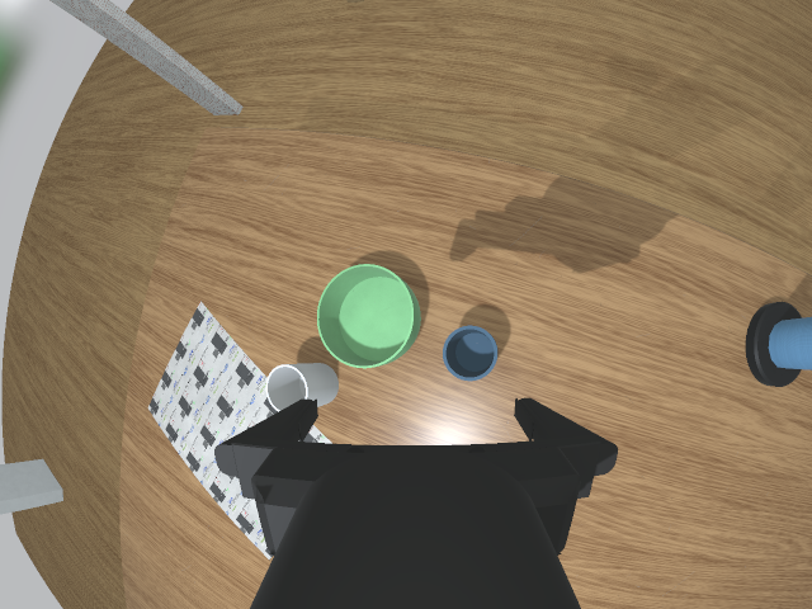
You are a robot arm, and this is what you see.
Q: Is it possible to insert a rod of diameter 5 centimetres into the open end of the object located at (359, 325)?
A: Yep
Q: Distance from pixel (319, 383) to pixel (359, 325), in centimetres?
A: 8 centimetres
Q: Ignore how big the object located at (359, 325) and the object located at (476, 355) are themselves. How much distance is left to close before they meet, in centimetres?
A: 3 centimetres
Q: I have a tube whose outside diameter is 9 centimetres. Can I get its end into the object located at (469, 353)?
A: Nope
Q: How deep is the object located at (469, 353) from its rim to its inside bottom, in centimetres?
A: 5 centimetres
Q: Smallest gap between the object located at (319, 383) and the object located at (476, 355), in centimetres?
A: 12 centimetres
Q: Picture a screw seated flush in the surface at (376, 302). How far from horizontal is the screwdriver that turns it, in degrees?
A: 90 deg
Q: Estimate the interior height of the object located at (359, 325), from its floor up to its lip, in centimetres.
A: 4 centimetres
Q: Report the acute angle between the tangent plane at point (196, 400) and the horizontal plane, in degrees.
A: 0 deg
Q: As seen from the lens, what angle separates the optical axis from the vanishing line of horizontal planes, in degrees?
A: 73 deg
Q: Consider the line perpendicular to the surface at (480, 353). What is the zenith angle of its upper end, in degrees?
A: 0 deg
